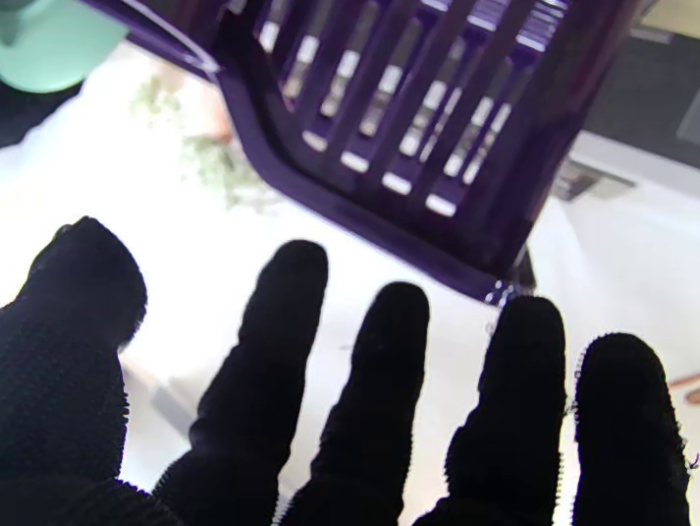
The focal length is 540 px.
Q1. Next, the distance between point [240, 224] and point [268, 142].
a: 298 mm b: 609 mm
A1. b

Q2. What's the distance to point [399, 202] from the camera position?
a: 137 mm b: 226 mm c: 613 mm d: 373 mm
A2. b

Q3. depth of point [268, 142]
a: 337 mm b: 153 mm c: 227 mm
A3. c

Q4. Need depth of point [517, 214] from the camera.
a: 325 mm b: 475 mm c: 222 mm d: 695 mm
A4. c

